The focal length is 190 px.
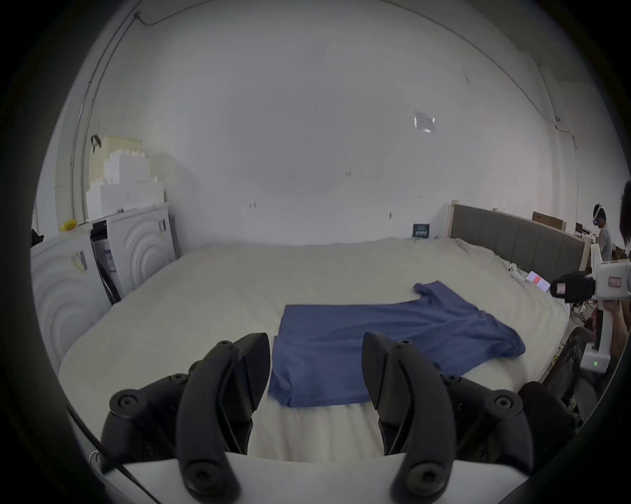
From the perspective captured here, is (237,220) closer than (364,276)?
No

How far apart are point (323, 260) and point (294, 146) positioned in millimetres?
776

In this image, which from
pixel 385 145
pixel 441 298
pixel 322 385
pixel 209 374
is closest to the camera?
pixel 209 374

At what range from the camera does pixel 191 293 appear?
0.58m

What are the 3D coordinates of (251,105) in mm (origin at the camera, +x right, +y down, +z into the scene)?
(-431, -996, 950)

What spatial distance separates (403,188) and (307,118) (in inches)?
33.56

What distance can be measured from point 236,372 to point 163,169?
1580 mm

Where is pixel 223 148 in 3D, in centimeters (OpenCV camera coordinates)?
(-62.1, -69.8, 102.7)

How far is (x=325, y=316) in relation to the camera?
1.642ft

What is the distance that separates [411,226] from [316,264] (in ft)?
3.09

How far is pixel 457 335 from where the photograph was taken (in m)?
0.35

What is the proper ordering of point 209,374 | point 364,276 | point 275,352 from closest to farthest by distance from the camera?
point 209,374 < point 275,352 < point 364,276

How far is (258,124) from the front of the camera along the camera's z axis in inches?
39.68

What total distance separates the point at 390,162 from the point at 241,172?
104.8 cm

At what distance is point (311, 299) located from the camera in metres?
0.58

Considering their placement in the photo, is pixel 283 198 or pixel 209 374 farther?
pixel 283 198

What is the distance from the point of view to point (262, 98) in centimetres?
94.3

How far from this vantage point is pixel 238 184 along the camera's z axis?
112.0 cm

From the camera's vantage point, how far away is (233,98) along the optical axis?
912 mm

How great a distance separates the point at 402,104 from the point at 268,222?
1.38 metres

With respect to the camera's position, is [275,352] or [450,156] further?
[450,156]

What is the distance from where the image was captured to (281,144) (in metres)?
1.07

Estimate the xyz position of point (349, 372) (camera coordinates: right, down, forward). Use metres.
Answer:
(0.067, 0.239, 0.316)
